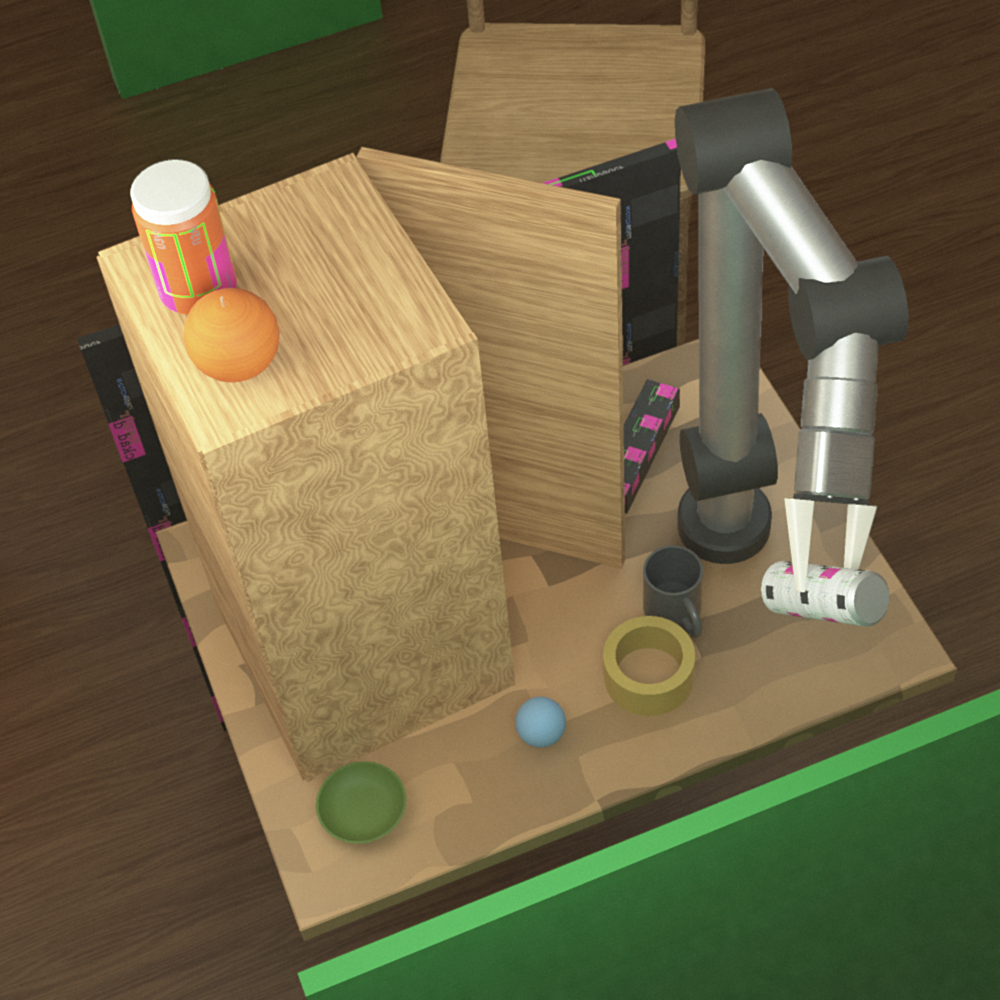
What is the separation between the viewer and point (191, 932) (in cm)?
283.6

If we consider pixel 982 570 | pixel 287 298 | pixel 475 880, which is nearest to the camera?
pixel 287 298

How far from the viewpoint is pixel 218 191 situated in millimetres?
3789

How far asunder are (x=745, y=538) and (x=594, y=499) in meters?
0.201

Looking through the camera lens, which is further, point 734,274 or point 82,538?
point 82,538

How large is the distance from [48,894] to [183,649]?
47.2 cm

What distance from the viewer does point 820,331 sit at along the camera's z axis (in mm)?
1758

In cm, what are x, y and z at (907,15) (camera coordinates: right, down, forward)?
(87.7, -104.3, 397.5)

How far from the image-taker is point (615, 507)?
6.910 ft

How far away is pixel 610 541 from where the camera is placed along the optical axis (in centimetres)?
216.5

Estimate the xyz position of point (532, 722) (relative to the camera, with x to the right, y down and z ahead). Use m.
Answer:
(0.036, 0.245, 2.033)

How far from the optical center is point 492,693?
6.930ft

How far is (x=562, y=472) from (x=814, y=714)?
393 millimetres

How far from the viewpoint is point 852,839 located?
1582 millimetres

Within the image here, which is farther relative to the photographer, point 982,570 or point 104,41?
point 104,41

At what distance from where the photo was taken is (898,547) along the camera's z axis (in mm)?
3171

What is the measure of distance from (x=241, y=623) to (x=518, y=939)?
59.8 cm
